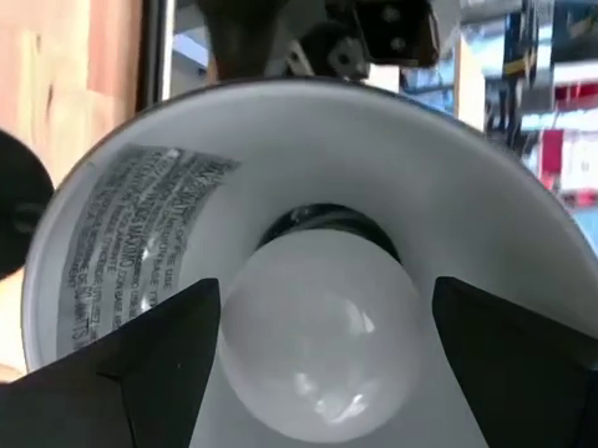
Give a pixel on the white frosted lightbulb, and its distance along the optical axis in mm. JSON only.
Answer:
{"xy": [322, 324], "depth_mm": 102}

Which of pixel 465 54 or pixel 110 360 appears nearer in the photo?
pixel 110 360

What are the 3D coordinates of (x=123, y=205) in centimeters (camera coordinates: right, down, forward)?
(-4.6, -0.5, 10.5)

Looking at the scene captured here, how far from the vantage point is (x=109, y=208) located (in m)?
0.102

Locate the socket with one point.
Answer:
[317, 227]

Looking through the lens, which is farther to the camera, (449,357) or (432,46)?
(432,46)

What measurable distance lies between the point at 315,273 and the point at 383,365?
0.028 m

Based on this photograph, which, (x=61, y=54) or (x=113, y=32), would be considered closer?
(x=61, y=54)

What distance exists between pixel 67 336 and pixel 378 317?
81 mm

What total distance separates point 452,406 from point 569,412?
0.061 metres

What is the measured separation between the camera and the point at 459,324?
9.3 cm

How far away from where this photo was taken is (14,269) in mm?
332

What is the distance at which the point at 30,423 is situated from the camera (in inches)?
1.56

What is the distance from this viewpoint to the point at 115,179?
0.098 meters

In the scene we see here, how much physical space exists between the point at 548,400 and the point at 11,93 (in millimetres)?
409

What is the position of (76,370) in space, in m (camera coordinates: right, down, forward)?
(-0.033, 0.022, 0.059)

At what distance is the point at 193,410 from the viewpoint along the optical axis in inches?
3.37

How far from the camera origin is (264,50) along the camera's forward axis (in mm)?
175

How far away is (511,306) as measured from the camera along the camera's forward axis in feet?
0.277
